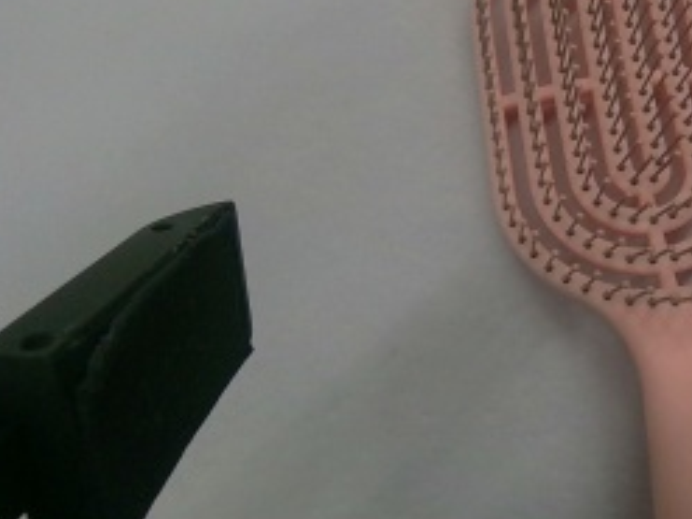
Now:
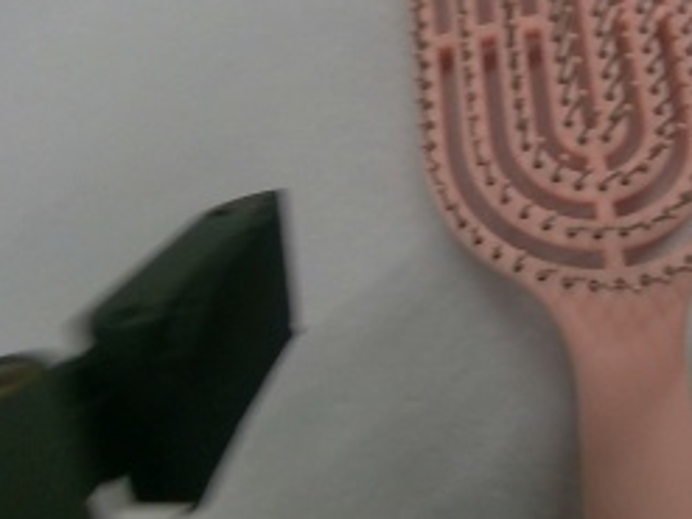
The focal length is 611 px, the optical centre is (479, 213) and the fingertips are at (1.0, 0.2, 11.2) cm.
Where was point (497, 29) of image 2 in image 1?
[555, 90]
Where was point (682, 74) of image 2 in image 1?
out of view
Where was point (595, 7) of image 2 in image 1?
[638, 70]
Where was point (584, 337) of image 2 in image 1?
[647, 347]
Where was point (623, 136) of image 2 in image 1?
[668, 178]
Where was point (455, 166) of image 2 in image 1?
[524, 206]
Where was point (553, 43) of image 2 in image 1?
[604, 101]
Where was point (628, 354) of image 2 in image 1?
[686, 361]
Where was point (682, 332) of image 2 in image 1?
out of view
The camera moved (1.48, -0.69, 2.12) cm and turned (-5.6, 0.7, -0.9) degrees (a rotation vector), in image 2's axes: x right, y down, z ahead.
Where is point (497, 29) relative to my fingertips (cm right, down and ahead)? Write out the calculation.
Same point in image 1: (555, 90)
Lens distortion: small
Without the rotation = (555, 90) rotated by (5.6, -0.7, 0.9) degrees = (552, 28)
Shift in x = 552 - 497 = 55 px
Pixels from centre = 552 - 479 = 73 px
Depth = (focal length × move right - pixels from centre × move ahead) / shift = (611 × 1.48 - 73 × 2.12) / 55 = (904.28 - 154.76) / 55 = 749.52 / 55 = 13.6 cm
Right of the camera = (x - centre x) × depth / focal length = (497 - 479) × 13.6 / 611 = 0.4 cm
Down from the camera = (y - centre y) × depth / focal length = (29 - 213) × 13.6 / 611 = -4.1 cm
Offset = (right, down, depth) - fingertips = (0.4, -4.1, 13.6) - (1.0, 0.2, 11.2) = (-0.6, -4.3, 2.4) cm
Between the fingers? no
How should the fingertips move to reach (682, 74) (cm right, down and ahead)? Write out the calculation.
Same point in image 1: out of view, so can't triangulate
Depth ≈ 13.1 cm
Right of the camera = (x - centre x) × depth / focal length = (682 - 479) × 13.1 / 611 = 4.4 cm
Down from the camera = (y - centre y) × depth / focal length = (74 - 213) × 13.1 / 611 = -3.0 cm
Offset = (right, down, depth) - fingertips = (4.4, -3.0, 13.1) - (1.0, 0.2, 11.2) = (3.4, -3.2, 1.9) cm
Between the fingers? no
